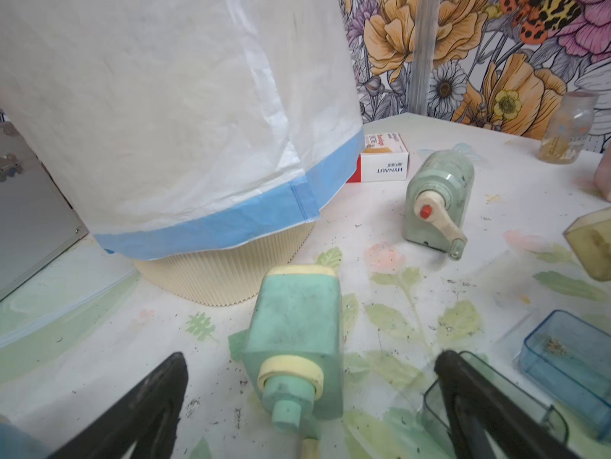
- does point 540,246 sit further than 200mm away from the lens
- Yes
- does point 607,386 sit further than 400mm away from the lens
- No
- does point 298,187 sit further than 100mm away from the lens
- Yes
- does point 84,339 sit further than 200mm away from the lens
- Yes
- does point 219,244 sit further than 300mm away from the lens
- No
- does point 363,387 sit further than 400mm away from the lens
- No
